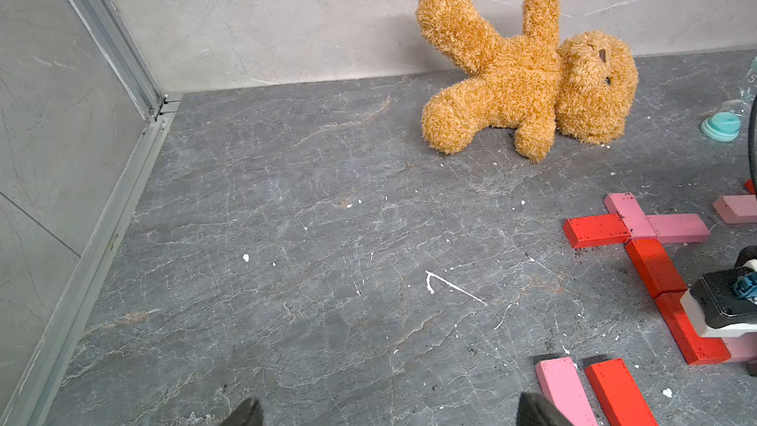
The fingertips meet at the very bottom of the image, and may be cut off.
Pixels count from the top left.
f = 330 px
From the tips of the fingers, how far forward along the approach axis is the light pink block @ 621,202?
Around 29.9 cm

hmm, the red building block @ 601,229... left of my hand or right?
Right

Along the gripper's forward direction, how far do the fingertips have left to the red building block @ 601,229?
Around 26.6 cm

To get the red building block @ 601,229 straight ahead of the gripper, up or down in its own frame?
Down

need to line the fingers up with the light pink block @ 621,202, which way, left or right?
Right

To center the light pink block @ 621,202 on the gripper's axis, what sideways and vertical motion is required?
Right by 26.7 cm; down by 6.0 cm

